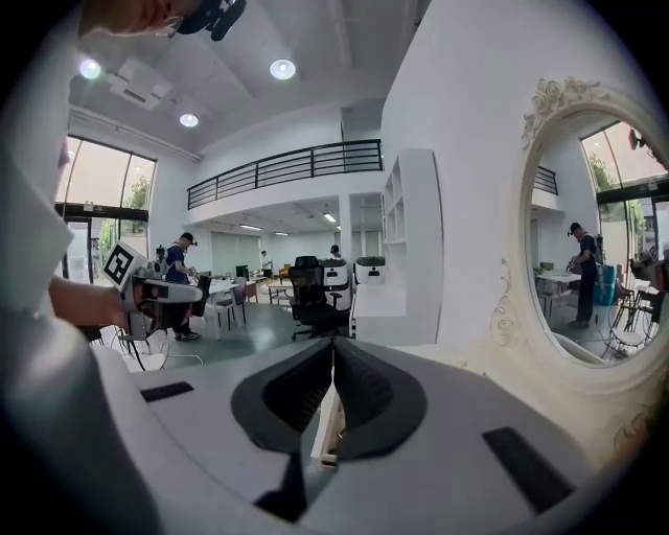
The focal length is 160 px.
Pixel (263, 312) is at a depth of 3.32 metres.
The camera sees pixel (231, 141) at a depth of 3.84 metres.
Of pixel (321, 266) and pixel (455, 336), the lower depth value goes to pixel (455, 336).
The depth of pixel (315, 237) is 5.84 metres.
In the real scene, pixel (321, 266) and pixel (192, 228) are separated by 5.81 metres, point to point.
